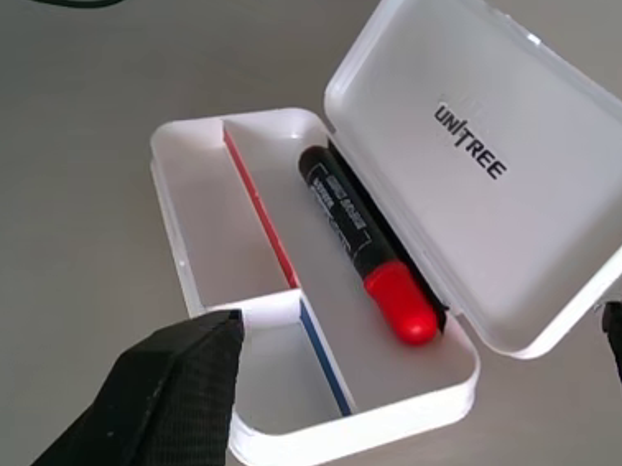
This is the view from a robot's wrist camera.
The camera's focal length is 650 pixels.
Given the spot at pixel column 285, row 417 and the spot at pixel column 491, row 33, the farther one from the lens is the spot at pixel column 491, row 33.
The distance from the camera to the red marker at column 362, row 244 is 28.2 centimetres.
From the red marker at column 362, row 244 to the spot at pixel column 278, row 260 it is 3.8 centimetres.
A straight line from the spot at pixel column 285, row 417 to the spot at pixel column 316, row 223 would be 11.2 centimetres long.
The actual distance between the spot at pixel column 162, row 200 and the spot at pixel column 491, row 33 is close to 17.0 centimetres.
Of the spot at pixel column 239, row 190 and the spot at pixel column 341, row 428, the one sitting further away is the spot at pixel column 239, row 190.
